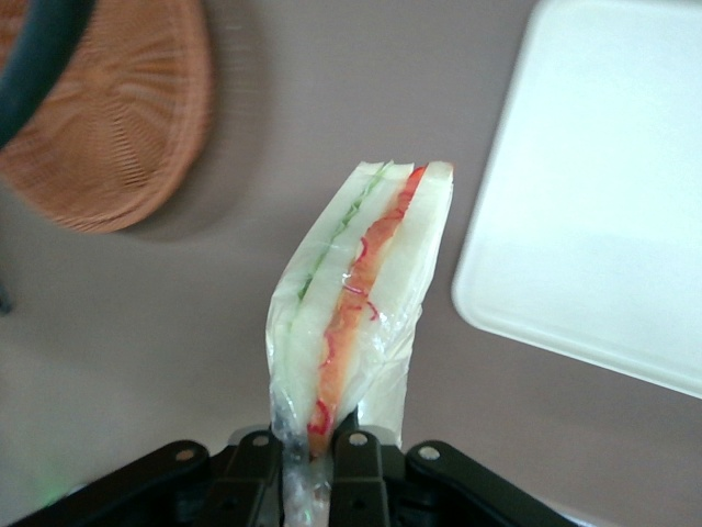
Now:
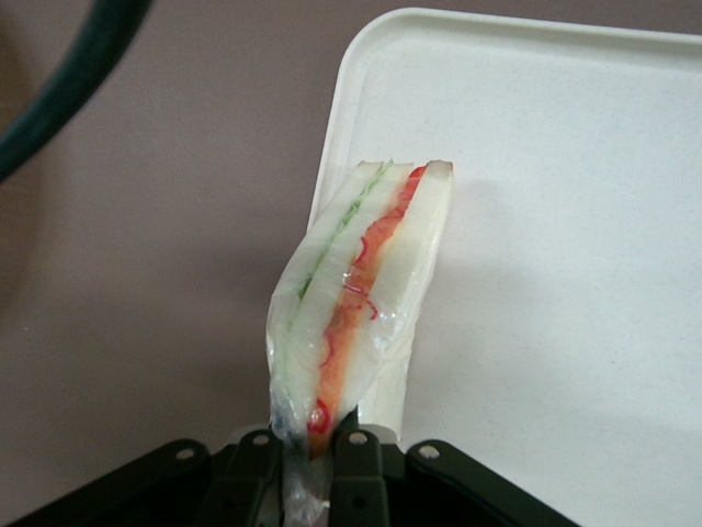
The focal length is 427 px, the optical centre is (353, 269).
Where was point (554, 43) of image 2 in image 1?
out of view
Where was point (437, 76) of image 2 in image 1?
[608, 25]
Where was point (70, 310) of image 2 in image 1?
[291, 204]
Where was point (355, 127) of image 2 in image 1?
[539, 65]
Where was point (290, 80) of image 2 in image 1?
[488, 28]
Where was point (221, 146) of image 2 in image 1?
[426, 78]
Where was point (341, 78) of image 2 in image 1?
[534, 27]
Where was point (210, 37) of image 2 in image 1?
out of view
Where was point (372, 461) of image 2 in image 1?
on the gripper
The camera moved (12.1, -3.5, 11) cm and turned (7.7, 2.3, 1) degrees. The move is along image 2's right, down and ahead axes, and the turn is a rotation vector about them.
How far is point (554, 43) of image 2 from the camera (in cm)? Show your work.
Same point in image 1: out of view, so can't triangulate
Depth by eye ≈ 19.6 cm
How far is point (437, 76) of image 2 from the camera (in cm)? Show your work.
Same point in image 1: (608, 25)
Lens distortion: small
With the camera's turn undone = (608, 25) rotated by (-7.7, -2.3, -1) degrees = (567, 97)
Disparity in x = 567 - 437 = 130 px
Pixels from centre = 567 - 353 = 214 px
Depth = (focal length · move right - pixels from centre · move ahead) / disparity = (427 · 12.1 - 214 · 11) / 130 = (5166.7 - 2354) / 130 = 2812.7 / 130 = 21.6 cm
